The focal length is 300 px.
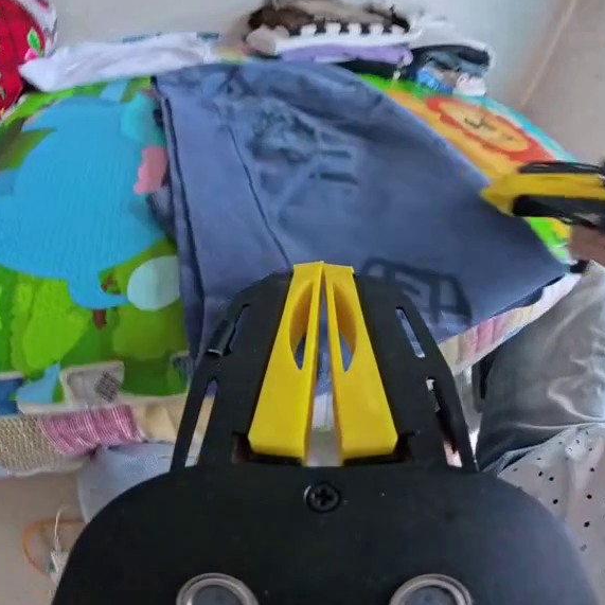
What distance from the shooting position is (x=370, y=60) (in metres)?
0.59

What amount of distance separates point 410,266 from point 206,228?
0.554 feet

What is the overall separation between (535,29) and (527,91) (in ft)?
1.38

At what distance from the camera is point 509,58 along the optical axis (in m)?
0.94

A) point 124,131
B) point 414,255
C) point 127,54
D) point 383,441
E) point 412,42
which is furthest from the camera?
point 412,42

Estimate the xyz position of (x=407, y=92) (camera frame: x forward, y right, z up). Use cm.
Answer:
(59.6, 25.9, 52.2)

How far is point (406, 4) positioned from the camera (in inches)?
26.88

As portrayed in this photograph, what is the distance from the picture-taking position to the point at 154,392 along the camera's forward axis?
0.18 metres

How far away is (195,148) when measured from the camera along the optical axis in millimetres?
272

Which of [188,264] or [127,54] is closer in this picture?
[188,264]

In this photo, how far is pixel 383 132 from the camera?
1.088ft

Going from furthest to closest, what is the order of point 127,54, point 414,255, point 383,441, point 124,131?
point 127,54 > point 124,131 > point 414,255 > point 383,441

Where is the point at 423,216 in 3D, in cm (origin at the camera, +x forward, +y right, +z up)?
(26.4, 11.7, 8.1)

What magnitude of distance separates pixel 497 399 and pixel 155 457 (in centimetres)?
55.2

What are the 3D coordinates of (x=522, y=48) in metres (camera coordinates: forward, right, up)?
(0.880, 1.126, 1.275)

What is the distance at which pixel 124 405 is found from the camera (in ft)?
0.59

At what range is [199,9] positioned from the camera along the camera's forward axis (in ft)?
1.90

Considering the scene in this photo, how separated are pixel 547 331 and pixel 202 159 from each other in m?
0.62

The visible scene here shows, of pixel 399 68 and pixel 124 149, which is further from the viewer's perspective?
pixel 399 68

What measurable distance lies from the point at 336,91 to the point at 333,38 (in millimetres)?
352

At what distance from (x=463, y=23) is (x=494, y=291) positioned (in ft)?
4.44

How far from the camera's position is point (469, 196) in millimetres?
265

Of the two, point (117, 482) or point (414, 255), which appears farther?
point (414, 255)
